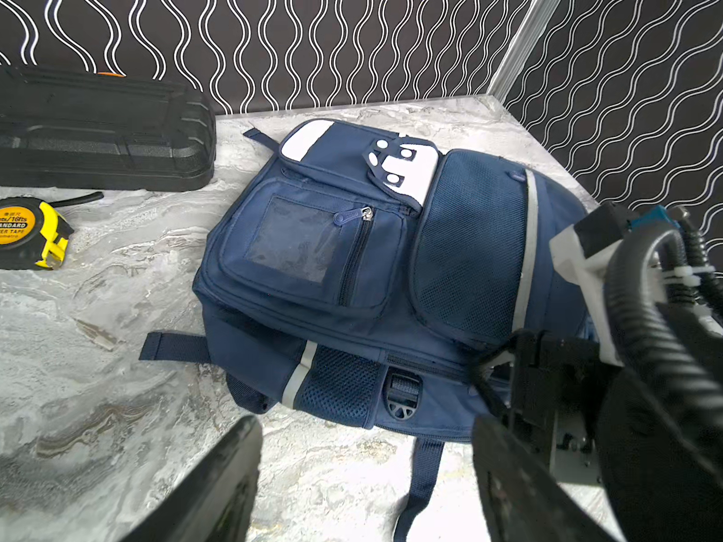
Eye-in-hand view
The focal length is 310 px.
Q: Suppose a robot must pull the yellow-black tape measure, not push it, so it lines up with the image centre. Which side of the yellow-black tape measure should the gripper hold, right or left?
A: right
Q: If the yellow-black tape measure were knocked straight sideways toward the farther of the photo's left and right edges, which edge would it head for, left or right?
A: right
